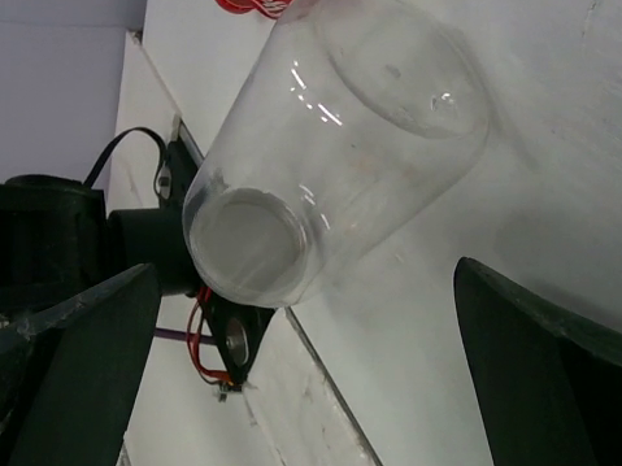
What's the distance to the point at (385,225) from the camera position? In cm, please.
~20.1 cm

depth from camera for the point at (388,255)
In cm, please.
~21.2 cm

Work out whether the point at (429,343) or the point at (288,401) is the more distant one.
the point at (288,401)

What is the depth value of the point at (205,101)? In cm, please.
~37.0 cm

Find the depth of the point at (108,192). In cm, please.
~66.0 cm

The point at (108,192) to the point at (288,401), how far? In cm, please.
~47.1 cm

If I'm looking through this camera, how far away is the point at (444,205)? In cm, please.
~18.4 cm

